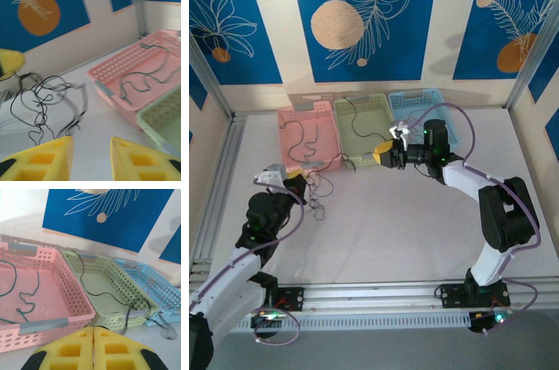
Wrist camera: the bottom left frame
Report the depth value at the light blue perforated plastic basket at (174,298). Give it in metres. It's 0.578 metres away.
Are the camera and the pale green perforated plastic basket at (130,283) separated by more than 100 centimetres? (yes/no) no
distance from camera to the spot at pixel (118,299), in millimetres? Its depth is about 521 millimetres.
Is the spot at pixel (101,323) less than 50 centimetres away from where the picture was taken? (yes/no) yes
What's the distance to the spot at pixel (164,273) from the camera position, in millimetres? The camera is 788 millimetres from the spot at pixel (164,273).
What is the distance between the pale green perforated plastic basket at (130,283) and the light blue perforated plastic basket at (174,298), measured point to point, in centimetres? Somewhere around 21.5 centimetres.
